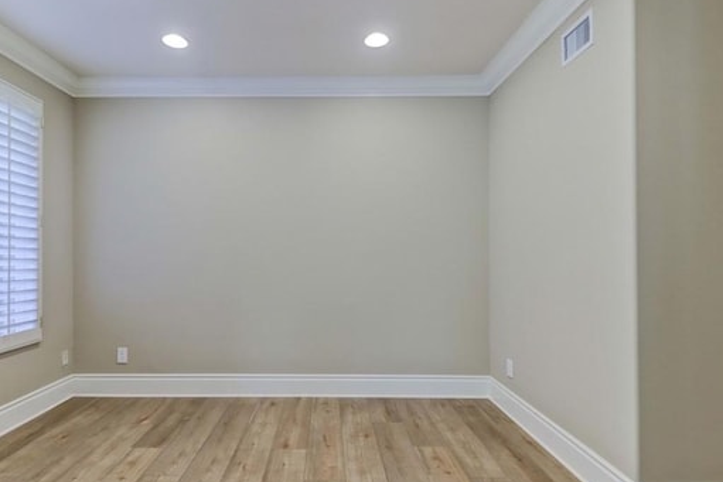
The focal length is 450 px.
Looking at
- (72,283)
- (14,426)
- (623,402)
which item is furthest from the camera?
(72,283)

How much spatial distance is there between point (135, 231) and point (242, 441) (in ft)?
6.68

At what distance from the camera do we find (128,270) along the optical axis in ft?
12.3

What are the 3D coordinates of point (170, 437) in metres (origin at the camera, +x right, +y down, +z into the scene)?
(-1.26, 1.29, 2.84)

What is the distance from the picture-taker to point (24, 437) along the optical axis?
283 centimetres

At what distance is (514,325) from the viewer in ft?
10.9

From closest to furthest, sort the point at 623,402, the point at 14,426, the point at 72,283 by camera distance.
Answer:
1. the point at 623,402
2. the point at 14,426
3. the point at 72,283

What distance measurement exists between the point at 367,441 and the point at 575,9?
2812 millimetres

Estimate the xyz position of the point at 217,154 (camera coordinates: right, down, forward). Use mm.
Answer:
(-1232, -729, 3807)

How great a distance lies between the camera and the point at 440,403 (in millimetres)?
3604

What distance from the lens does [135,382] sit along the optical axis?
3688 millimetres

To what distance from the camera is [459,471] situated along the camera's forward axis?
2.43m

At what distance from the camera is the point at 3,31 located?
9.53 feet

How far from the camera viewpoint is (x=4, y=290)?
9.68ft

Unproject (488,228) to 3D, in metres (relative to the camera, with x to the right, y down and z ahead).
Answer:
(1.08, -0.10, 3.83)

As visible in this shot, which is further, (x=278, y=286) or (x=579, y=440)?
(x=278, y=286)

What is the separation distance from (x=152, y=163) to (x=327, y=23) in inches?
76.9

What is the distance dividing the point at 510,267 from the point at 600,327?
1.20 metres

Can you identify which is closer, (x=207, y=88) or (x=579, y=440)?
(x=579, y=440)

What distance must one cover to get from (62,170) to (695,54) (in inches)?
167

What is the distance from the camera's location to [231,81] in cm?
375

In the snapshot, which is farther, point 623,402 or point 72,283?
point 72,283

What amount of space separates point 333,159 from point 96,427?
106 inches
